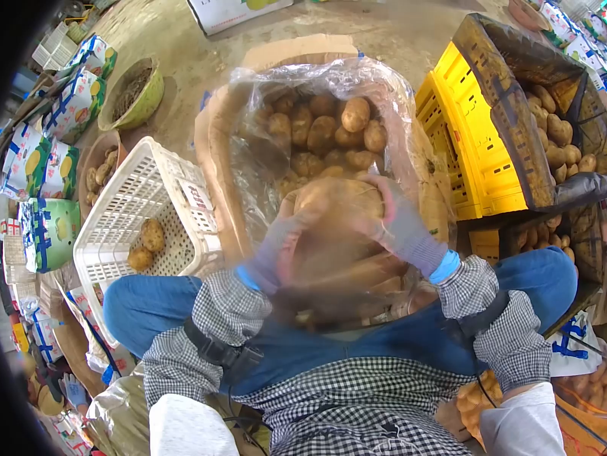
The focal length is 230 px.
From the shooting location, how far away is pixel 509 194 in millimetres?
305

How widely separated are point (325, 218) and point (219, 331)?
0.201 meters

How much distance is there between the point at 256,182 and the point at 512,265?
54.2 cm

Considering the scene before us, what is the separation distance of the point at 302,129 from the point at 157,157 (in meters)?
0.375

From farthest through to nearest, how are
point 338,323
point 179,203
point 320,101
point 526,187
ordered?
1. point 338,323
2. point 320,101
3. point 179,203
4. point 526,187

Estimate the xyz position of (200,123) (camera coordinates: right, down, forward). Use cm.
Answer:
(-27.5, -26.4, 51.8)

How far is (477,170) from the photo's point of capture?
40.2 centimetres

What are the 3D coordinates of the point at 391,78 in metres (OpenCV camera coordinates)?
(0.168, -0.308, 0.381)

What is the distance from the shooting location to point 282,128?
0.550 meters

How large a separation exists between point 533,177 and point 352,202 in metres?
0.309

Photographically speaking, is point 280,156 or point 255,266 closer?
point 255,266

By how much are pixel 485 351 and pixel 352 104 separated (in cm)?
56.2

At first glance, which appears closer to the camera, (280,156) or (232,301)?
(232,301)

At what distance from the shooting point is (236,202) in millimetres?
476

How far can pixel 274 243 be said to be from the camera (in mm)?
277

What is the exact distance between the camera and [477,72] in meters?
0.288

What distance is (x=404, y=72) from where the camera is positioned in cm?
67.4

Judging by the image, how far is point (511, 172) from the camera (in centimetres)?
29.8

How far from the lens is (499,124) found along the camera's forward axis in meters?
0.281

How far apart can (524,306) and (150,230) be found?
963 mm

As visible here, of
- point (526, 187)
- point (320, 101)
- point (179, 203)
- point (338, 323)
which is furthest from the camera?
point (338, 323)

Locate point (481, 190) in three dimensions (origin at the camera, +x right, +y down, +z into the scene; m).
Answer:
(0.387, -0.085, 0.397)
